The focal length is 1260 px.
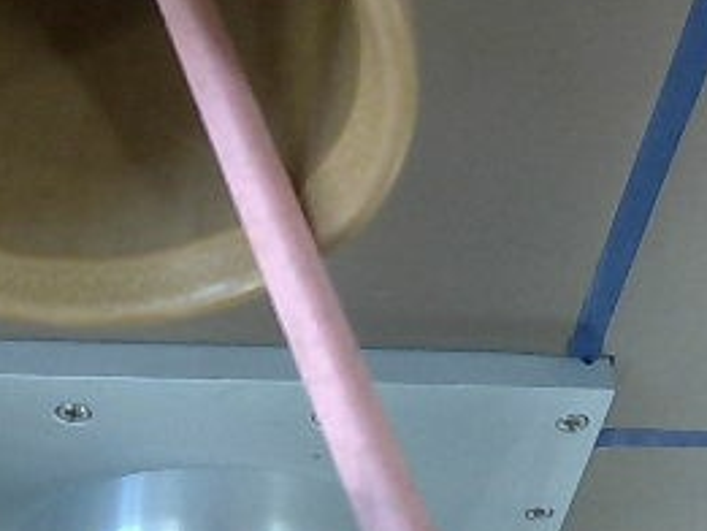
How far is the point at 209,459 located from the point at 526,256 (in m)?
0.134

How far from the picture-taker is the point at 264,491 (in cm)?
42.7

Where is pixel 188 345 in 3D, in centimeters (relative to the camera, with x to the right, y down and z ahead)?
(-5.1, 2.5, 39.5)

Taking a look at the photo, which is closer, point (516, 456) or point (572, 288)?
point (572, 288)

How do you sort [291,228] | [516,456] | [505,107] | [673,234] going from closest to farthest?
[291,228], [505,107], [673,234], [516,456]

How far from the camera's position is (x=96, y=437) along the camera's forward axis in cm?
41.0

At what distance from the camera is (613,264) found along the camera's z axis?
0.362 meters

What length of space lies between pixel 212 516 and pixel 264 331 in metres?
0.074

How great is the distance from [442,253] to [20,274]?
7.73 inches

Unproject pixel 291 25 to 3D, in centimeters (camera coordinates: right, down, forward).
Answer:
(-0.8, -3.3, 17.4)

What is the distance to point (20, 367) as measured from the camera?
384 mm

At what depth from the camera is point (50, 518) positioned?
1.448 ft

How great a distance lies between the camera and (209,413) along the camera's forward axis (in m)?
0.402

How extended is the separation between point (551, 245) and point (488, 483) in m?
0.116

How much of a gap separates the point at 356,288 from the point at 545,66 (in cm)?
9.7

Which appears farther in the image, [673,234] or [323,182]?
[673,234]

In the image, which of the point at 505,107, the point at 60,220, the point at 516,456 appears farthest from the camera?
the point at 516,456

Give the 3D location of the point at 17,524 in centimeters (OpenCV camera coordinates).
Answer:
(-11.8, 9.1, 45.2)

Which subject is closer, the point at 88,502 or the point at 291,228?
the point at 291,228

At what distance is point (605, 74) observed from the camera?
0.305 m

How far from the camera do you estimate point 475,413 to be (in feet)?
1.323

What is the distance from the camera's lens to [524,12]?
0.290 m
